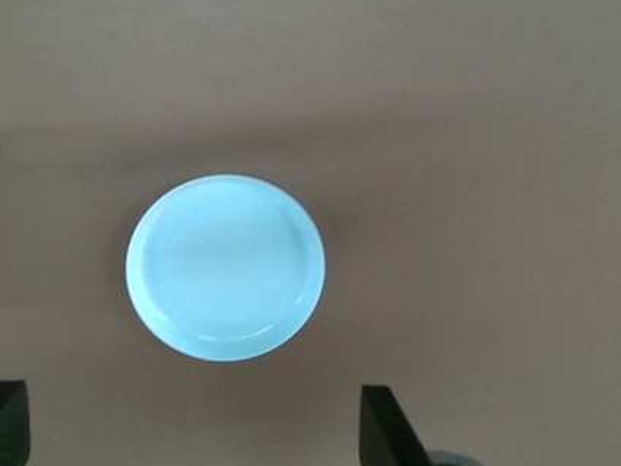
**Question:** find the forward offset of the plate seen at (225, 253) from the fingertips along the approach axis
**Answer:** Approximately 37.6 centimeters.

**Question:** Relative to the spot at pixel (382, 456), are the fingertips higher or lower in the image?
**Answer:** Higher.

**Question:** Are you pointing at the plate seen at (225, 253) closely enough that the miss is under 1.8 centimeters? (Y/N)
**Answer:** N

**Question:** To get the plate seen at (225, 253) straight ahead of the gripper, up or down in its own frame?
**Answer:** Down.

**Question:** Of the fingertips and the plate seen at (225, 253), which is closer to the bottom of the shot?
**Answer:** The fingertips.

